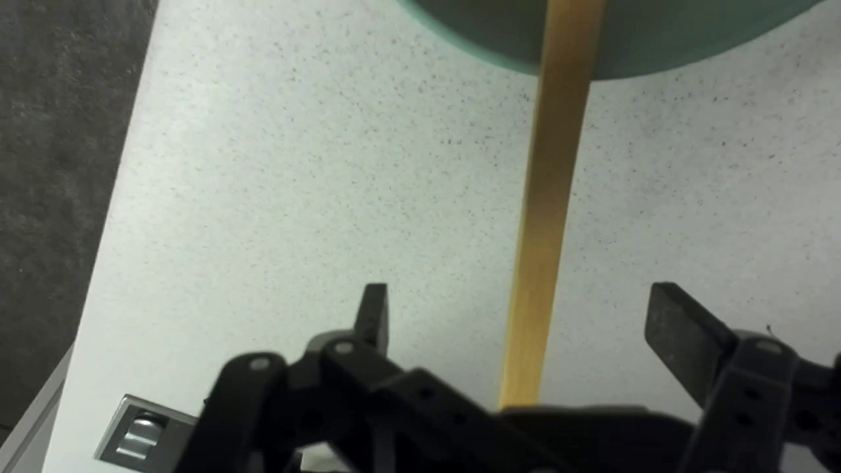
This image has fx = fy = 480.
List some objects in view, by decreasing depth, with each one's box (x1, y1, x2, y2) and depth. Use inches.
- metal latch: [95, 395, 196, 473], 26.3 in
- green bowl: [399, 0, 821, 79], 7.5 in

